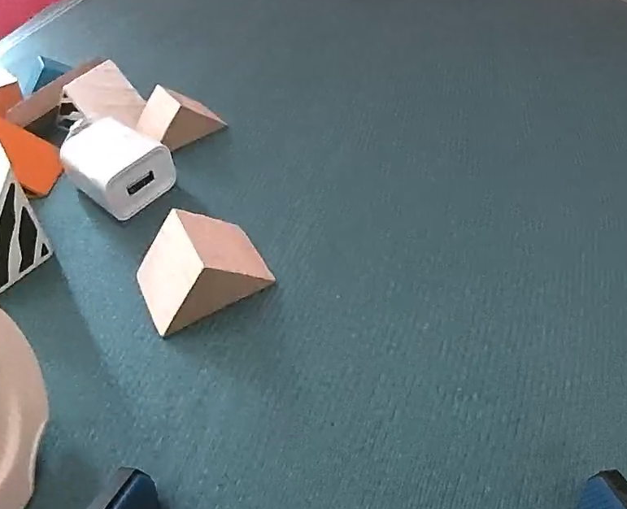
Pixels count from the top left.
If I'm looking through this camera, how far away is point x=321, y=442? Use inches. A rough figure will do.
5
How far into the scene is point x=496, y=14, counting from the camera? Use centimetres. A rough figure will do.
31
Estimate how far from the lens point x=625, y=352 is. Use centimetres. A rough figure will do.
12
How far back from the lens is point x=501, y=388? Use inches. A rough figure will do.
5
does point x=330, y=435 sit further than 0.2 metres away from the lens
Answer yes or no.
no
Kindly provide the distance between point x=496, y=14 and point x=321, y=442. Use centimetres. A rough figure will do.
32
